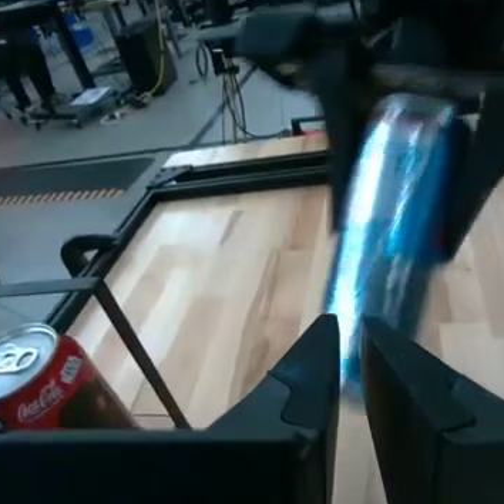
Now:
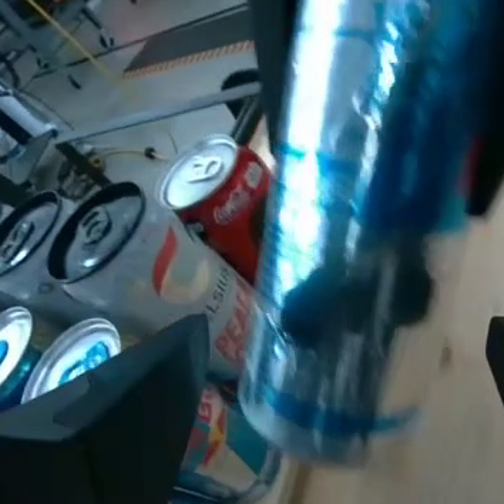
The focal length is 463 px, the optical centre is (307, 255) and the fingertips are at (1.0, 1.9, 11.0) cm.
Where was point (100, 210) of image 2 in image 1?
out of view
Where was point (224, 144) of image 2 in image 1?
[43, 333]
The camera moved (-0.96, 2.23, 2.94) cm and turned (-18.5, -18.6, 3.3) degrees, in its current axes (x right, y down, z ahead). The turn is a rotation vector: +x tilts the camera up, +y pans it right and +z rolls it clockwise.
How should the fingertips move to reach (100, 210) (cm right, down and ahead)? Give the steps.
Match in image 1: out of view, so can't triangulate
Depth by eye: about 20.9 cm
Right of the camera = (x - centre x) * depth / focal length = (100 - 307) * 20.9 / 463 = -9.3 cm
Down from the camera = (y - centre y) * depth / focal length = (210 - 255) * 20.9 / 463 = -2.0 cm
Offset = (right, down, depth) - fingertips = (-9.3, -2.0, 20.9) - (1.0, 1.9, 11.0) = (-10.3, -3.9, 9.9) cm
Between the fingers? no
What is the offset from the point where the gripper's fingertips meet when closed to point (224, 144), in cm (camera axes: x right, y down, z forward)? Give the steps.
Match in image 1: (43, 333)
Lens distortion: small
Corrected for the turn = (43, 333) rotated by (18.5, 18.6, -3.3) degrees = (218, 190)
Shift in y = 190 - 144 = 46 px
Pixels from centre = 190 - 255 = -65 px
Depth = (focal length * move down - pixels from centre * move ahead) / shift = (463 * 2.23 - (-65) * 2.94) / 46 = (1032.49 - (-191.1)) / 46 = 1223.59 / 46 = 26.6 cm
Right of the camera = (x - centre x) * depth / focal length = (224 - 307) * 26.6 / 463 = -4.8 cm
Down from the camera = (y - centre y) * depth / focal length = (144 - 255) * 26.6 / 463 = -6.4 cm
Offset = (right, down, depth) - fingertips = (-4.8, -6.4, 26.6) - (1.0, 1.9, 11.0) = (-5.8, -8.3, 15.6) cm
Between the fingers? no
